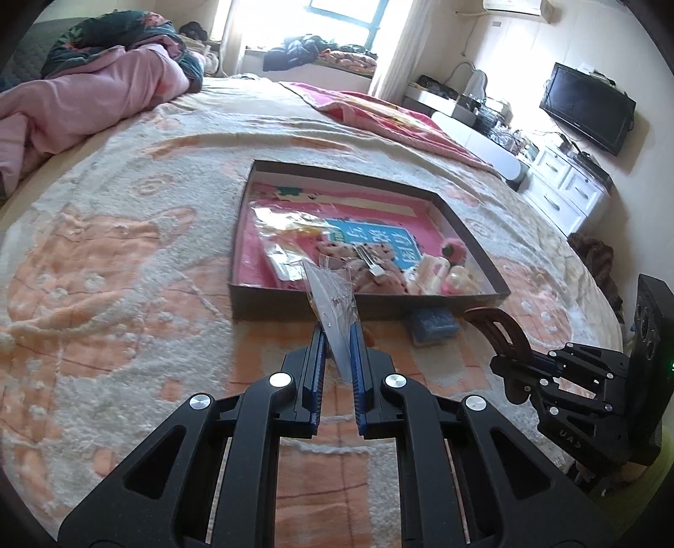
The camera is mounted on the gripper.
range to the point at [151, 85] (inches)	18.3
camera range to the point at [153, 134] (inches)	15.9
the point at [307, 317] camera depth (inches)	8.1
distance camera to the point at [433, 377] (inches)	7.7
